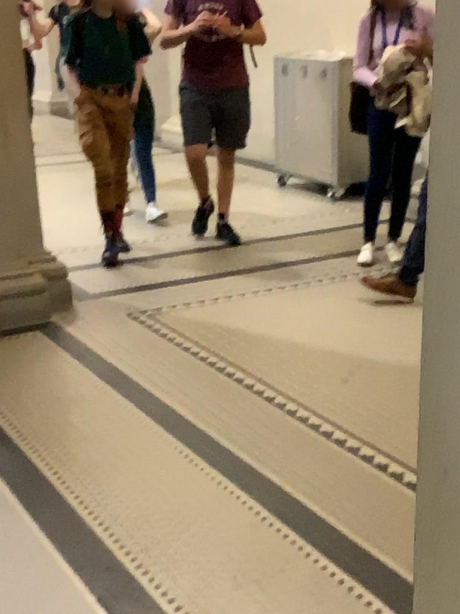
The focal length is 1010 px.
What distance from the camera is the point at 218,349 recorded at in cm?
442

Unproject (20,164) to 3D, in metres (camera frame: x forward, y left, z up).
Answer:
(4.84, 0.98, 0.66)

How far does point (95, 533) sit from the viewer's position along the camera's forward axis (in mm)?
2904

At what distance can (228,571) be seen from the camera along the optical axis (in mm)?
2674

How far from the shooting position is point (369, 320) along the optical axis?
4723 millimetres

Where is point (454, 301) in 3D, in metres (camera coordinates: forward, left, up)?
(0.99, -0.22, 0.00)

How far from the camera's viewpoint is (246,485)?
3.16 meters

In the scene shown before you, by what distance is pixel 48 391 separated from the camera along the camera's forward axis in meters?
4.03

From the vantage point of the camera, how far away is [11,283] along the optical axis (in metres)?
4.88

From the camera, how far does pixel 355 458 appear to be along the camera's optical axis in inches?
131

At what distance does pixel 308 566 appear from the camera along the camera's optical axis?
2.68 m
